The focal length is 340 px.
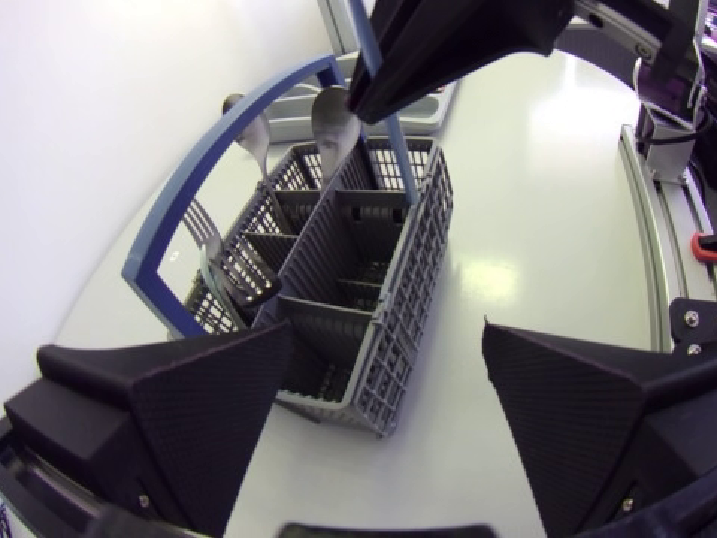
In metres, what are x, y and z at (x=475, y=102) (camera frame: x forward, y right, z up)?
(0.497, 0.195, 0.280)

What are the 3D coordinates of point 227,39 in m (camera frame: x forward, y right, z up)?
(0.740, -0.384, 0.629)

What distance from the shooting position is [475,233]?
0.339 m

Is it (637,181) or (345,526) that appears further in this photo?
(637,181)

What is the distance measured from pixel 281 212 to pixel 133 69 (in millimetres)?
634

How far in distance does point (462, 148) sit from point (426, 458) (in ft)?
1.255

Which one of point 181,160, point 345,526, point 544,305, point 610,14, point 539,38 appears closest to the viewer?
point 610,14

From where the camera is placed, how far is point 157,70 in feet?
1.951

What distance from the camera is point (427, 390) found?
0.855 ft

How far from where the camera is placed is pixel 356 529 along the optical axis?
0.677ft

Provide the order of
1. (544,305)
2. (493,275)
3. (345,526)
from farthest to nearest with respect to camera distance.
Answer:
(493,275) → (544,305) → (345,526)

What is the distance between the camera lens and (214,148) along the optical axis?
0.151 meters

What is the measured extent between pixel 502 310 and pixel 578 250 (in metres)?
0.107

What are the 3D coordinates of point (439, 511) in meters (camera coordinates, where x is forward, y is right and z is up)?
(0.199, 0.055, -0.182)

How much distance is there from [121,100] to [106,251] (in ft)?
1.081

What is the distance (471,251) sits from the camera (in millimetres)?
327

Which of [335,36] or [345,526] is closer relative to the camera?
[345,526]

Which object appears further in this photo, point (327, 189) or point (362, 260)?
point (362, 260)

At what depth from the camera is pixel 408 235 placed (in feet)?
0.725

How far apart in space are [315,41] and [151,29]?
0.704 metres

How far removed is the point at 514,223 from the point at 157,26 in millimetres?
863

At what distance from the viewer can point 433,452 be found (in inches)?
9.03

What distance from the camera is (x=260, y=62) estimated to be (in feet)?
2.871
